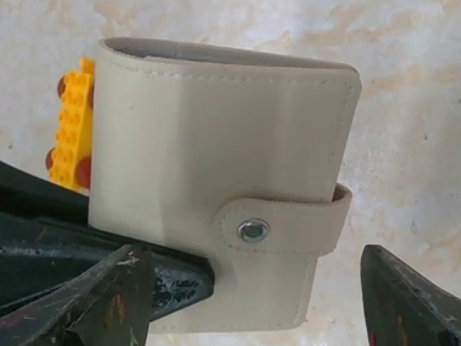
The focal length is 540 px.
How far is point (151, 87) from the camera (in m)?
0.14
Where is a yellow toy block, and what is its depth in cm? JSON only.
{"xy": [72, 148], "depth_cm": 43.7}
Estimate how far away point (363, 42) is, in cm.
31.4
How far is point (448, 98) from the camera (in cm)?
28.3
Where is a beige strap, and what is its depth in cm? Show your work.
Position in the image: (300, 225)
Edges: (221, 235), (346, 218)
Apparent size = √((346 − 221)² + (235 − 218)²) = 126 px
Actual size ≈ 4.0 cm
Depth = focal length × actual size / apparent size = 540 × 4.0 / 126 = 17.1 cm
